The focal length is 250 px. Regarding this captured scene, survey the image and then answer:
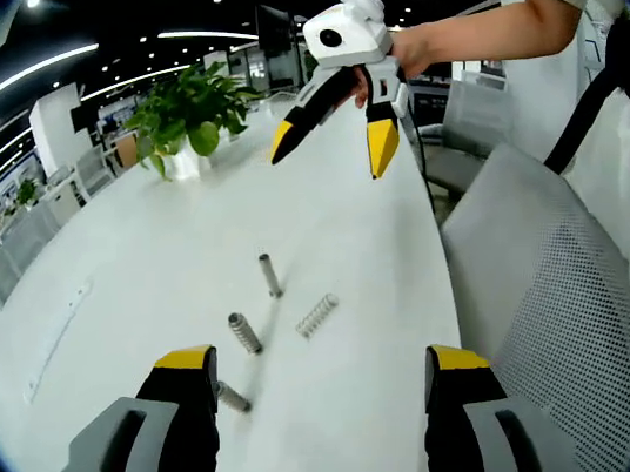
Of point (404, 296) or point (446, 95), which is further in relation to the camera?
point (446, 95)

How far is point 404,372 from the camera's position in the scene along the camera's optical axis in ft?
0.620

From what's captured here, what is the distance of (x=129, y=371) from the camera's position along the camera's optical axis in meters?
0.198

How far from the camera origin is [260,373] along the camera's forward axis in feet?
0.667

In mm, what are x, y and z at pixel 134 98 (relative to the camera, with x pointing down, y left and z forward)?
(-3413, 4377, 4166)

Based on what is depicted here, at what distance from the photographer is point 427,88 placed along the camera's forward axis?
2189 mm

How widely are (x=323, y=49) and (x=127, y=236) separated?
1.666 feet

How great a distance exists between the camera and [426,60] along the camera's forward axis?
0.218 m

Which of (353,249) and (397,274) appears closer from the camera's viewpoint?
(397,274)

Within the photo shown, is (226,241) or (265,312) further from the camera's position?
(226,241)

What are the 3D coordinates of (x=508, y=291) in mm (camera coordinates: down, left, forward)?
(56, -199, 195)

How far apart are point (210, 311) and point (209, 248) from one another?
0.124 m

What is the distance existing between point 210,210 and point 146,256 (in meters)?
0.154

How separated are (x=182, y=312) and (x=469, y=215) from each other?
0.381 metres

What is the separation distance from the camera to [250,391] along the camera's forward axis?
0.620ft

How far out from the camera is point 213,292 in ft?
0.948

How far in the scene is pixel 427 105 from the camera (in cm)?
217.2
